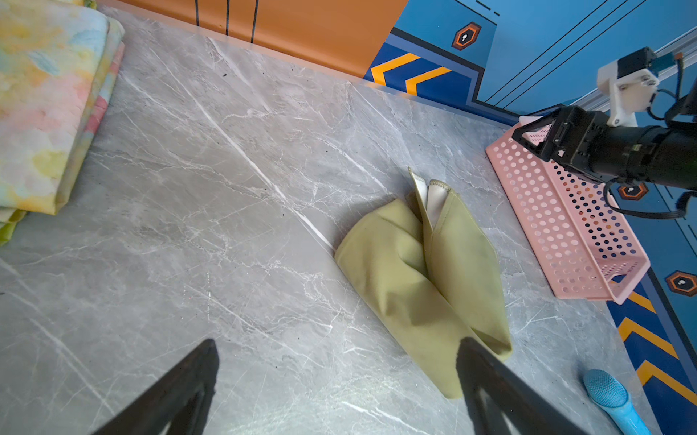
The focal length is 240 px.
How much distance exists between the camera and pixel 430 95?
21.14 inches

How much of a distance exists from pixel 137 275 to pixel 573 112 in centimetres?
52.3

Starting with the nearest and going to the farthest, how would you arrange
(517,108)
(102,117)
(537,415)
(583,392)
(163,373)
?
(537,415)
(163,373)
(102,117)
(583,392)
(517,108)

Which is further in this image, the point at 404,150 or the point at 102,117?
the point at 404,150

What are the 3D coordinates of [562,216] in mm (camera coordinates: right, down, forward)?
(395, 5, 434)

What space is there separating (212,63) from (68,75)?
0.492ft

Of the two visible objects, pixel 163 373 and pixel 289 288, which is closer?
pixel 163 373

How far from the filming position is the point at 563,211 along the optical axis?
0.433m

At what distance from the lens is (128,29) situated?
279 mm

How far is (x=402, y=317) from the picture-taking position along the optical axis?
260 millimetres

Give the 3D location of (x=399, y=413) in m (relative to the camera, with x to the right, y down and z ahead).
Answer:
(0.064, 0.204, 0.265)

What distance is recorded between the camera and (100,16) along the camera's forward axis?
0.215 meters

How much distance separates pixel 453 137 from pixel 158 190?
50.1 centimetres

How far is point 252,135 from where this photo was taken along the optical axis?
0.302 m

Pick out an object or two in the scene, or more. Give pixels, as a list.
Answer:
- folded floral skirt (41, 106)

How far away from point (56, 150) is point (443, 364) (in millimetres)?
372

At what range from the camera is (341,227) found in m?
0.312

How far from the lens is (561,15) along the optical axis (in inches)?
16.36
